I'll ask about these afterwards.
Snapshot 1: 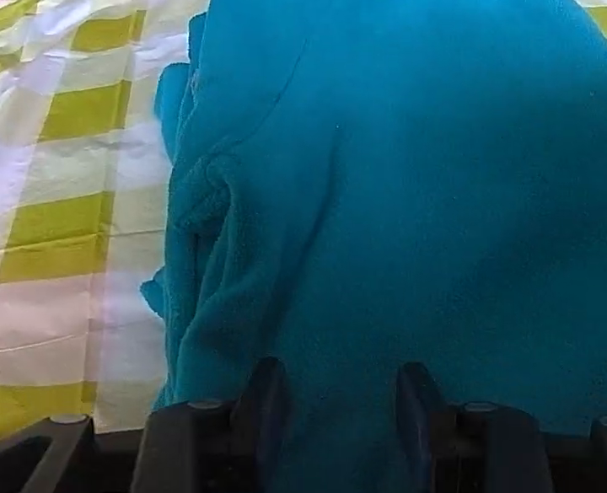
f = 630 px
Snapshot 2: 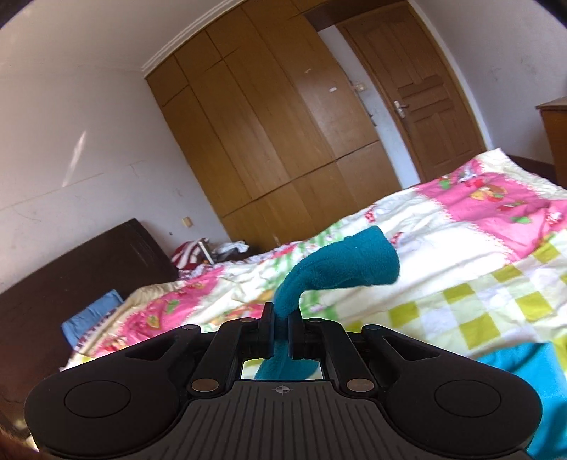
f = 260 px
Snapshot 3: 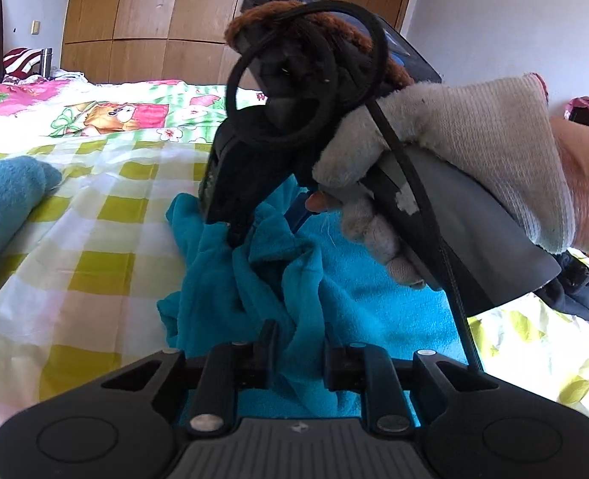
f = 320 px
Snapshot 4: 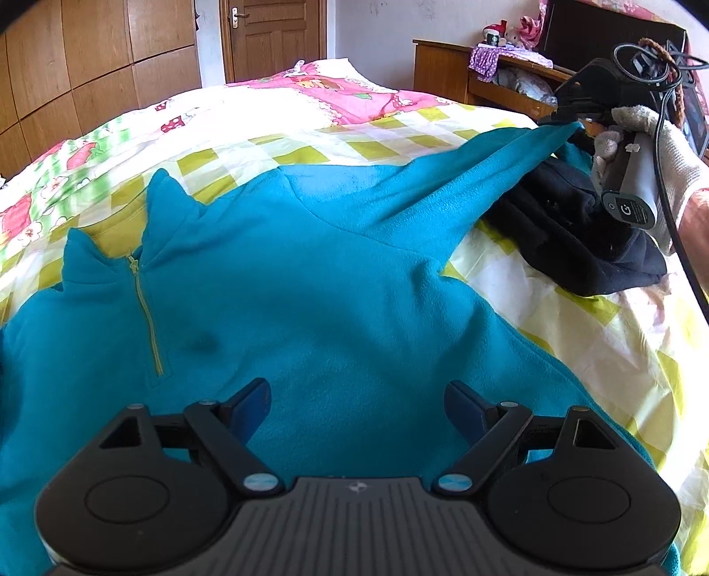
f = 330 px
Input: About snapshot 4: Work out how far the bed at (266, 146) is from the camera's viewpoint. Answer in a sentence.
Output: The depth is 16.0 inches.
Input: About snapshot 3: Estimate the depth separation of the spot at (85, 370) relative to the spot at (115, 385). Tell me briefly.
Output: Looks like 3.6 inches.
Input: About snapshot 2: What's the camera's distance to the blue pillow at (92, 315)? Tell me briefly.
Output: Roughly 38.6 inches from the viewpoint.
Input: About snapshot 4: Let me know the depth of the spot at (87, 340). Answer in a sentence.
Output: Its depth is about 8.0 inches.
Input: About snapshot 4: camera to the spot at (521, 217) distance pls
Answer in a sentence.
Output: It's about 11.1 inches away.
